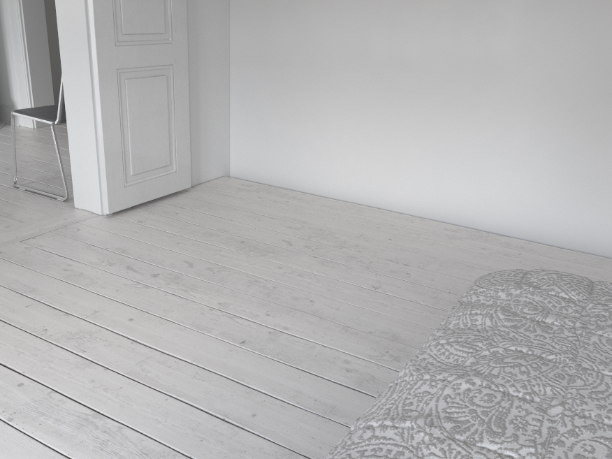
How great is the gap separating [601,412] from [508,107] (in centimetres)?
258

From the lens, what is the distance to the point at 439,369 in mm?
1005

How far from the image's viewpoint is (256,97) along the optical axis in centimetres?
401

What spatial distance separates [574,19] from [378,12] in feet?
3.35

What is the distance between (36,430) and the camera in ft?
5.59

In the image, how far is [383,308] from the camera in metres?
2.48

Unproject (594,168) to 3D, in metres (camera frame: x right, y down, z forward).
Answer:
(1.43, -0.30, 3.08)

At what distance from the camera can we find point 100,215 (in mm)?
3376

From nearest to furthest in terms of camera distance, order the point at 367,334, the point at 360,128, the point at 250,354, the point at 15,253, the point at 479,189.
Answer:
1. the point at 250,354
2. the point at 367,334
3. the point at 15,253
4. the point at 479,189
5. the point at 360,128

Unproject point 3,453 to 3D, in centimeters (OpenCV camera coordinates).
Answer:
(-79, 58, 161)

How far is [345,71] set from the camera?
11.9 ft

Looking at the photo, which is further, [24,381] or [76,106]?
[76,106]

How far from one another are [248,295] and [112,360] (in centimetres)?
65

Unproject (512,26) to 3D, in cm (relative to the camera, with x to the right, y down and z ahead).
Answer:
(103, -101, 310)

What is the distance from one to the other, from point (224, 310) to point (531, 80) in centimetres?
193

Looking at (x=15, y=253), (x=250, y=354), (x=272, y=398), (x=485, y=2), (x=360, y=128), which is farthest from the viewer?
(x=360, y=128)

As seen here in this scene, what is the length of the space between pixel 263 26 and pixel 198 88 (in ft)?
1.81

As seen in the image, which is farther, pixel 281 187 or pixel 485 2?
pixel 281 187

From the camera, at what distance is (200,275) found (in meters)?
2.70

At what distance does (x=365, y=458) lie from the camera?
31.6 inches

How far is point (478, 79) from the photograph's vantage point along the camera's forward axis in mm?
3254

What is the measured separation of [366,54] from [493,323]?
2660 millimetres

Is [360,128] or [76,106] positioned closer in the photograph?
[76,106]
